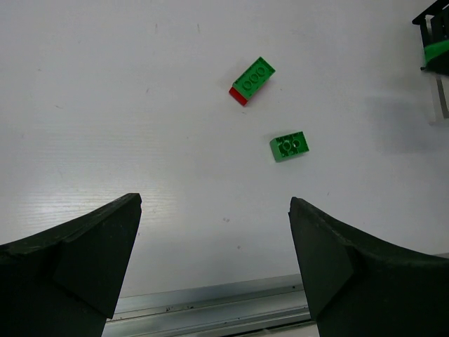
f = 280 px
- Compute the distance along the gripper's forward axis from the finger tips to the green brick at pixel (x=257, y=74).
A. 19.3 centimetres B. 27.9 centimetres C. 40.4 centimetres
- B.
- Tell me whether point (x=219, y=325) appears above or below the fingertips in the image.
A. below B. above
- A.
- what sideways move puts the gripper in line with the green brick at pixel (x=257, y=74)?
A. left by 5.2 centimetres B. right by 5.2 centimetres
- B.
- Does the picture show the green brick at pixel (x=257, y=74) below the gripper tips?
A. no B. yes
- A.
